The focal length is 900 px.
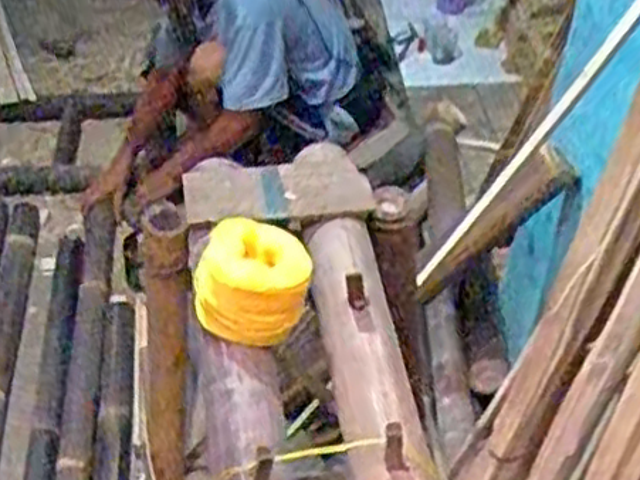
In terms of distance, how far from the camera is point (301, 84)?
7.606 feet

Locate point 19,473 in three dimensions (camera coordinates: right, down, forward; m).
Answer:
(-0.602, 0.467, 1.733)

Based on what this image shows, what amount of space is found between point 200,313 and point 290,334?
8.3cm

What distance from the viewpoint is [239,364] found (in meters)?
0.797

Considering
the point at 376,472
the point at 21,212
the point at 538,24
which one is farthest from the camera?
the point at 538,24

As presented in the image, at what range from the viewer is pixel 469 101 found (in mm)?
2361

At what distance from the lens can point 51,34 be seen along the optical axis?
218.1 cm

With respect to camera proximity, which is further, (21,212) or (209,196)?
(21,212)

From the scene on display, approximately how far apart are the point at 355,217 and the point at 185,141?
1.382 meters

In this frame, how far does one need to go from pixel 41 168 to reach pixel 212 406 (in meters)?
1.656

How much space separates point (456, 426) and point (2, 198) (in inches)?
50.49

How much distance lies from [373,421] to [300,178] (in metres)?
0.354

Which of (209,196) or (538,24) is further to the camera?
(538,24)

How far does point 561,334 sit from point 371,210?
0.761 feet

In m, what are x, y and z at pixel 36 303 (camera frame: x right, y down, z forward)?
(-0.686, 0.152, 2.115)

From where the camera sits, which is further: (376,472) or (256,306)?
(256,306)

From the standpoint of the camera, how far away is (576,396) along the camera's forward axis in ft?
2.830

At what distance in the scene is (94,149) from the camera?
90.22 inches

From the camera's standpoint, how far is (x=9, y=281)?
208.5cm

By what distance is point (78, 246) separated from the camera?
222.2 centimetres

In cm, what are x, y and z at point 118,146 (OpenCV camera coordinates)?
(-51.8, -23.8, 228.0)

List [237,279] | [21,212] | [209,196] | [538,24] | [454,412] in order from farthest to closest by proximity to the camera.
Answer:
[538,24] > [21,212] > [454,412] > [209,196] > [237,279]

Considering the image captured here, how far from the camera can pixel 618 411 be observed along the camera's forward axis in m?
0.798
